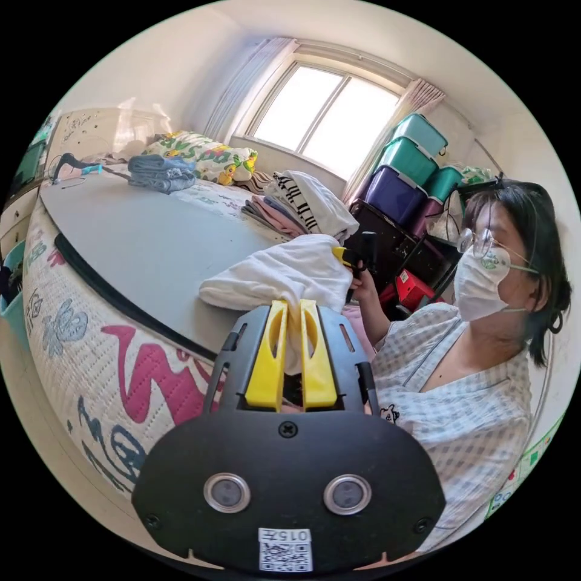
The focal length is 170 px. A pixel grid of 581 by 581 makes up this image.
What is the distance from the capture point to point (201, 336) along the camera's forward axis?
0.22 m

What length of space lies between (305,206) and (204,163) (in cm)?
137.3

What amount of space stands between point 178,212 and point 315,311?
664 mm

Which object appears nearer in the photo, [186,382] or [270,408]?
[270,408]

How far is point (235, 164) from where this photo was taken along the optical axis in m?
1.37

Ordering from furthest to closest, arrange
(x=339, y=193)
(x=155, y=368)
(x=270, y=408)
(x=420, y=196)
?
(x=339, y=193)
(x=420, y=196)
(x=155, y=368)
(x=270, y=408)

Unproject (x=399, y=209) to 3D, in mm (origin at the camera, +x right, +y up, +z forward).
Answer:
(997, 800, 1271)

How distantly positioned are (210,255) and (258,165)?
235.4 cm

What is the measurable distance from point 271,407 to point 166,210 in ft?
2.34

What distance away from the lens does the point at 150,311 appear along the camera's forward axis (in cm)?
20.5

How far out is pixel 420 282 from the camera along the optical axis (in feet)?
3.66

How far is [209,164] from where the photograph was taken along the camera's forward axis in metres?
1.27

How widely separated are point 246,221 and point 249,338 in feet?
2.64

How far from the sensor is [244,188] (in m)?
1.75

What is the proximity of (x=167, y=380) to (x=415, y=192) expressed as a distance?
6.257 ft

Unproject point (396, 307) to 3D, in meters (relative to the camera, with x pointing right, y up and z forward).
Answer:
(0.723, -0.079, 1.054)

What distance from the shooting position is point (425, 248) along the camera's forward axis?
1.26 meters

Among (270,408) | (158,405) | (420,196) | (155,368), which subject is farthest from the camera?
(420,196)

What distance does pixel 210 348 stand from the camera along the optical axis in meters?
0.22

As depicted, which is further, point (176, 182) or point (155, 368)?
point (176, 182)

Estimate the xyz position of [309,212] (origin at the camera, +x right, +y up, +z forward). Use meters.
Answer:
(0.086, 0.424, 0.798)

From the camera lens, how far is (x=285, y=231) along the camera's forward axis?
2.856 ft
